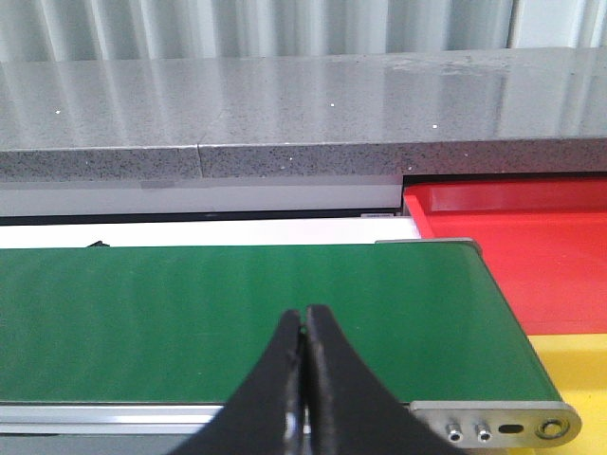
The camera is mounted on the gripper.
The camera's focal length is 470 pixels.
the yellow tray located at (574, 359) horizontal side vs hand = Right.
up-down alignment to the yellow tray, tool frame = Down: 12.7 centimeters.
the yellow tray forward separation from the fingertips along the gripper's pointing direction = 16.1 centimeters.
